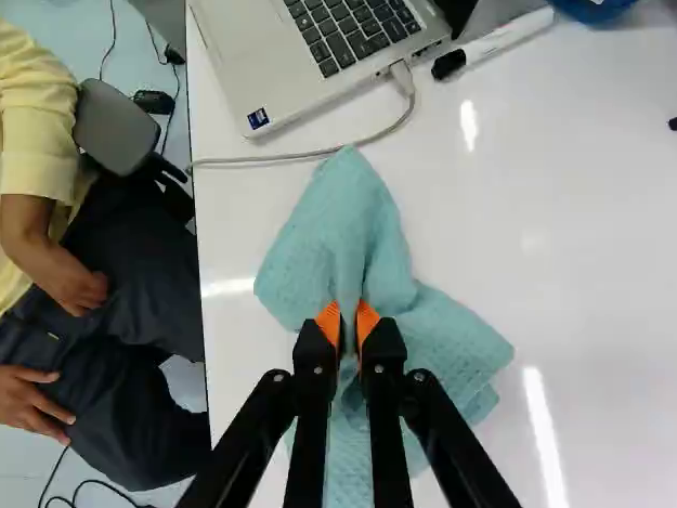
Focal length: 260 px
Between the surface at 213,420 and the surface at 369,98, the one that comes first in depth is the surface at 213,420.
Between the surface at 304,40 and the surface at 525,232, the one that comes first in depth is the surface at 525,232.
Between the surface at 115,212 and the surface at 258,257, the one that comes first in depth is the surface at 258,257.
